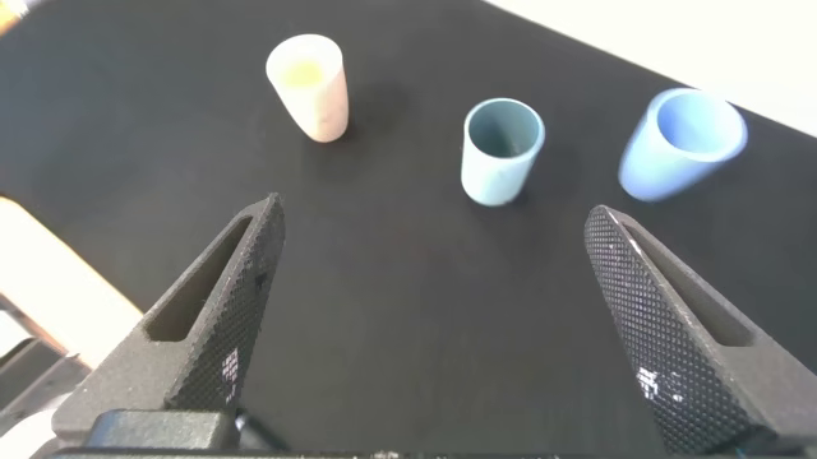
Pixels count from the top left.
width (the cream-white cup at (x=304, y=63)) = 7.1 cm
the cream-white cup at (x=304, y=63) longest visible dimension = 11.3 cm
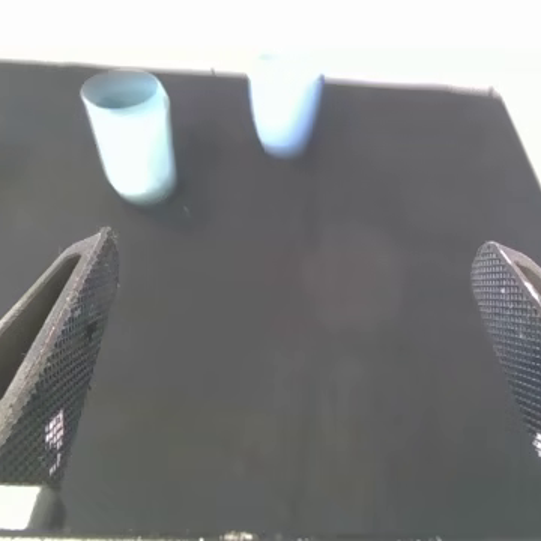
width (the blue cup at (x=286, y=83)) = 7.1 cm
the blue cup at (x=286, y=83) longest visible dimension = 10.5 cm
